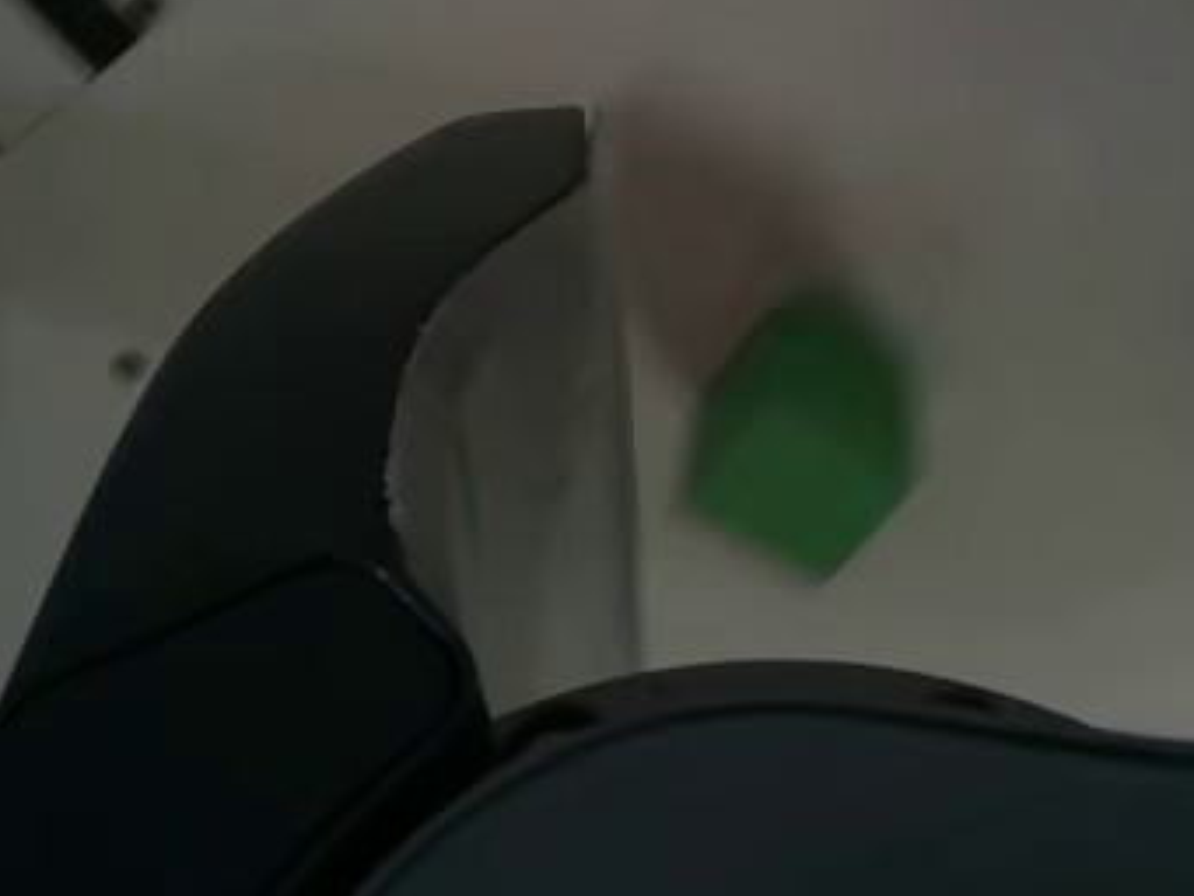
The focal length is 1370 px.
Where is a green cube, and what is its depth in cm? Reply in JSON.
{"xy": [803, 446], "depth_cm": 29.3}
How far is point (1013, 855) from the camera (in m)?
0.054
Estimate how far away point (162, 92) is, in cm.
32.2
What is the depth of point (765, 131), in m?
0.304
